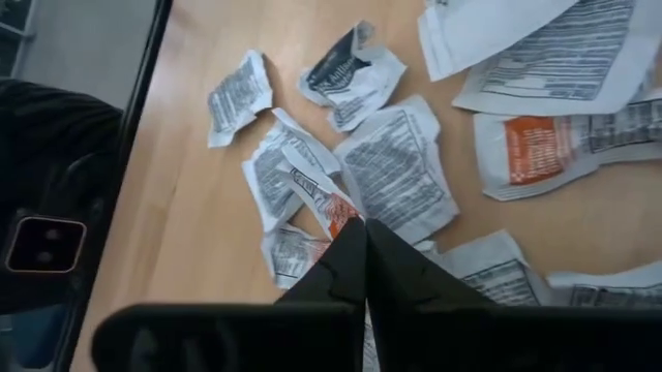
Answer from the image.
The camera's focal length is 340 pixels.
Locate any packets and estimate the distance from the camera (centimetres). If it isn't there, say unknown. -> [393, 171], 12.7 centimetres
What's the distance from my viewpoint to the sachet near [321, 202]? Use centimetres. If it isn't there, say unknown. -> Approx. 14.3 centimetres.
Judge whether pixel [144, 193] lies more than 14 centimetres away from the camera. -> Yes.
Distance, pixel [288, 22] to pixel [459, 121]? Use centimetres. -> Approx. 12.4 centimetres.
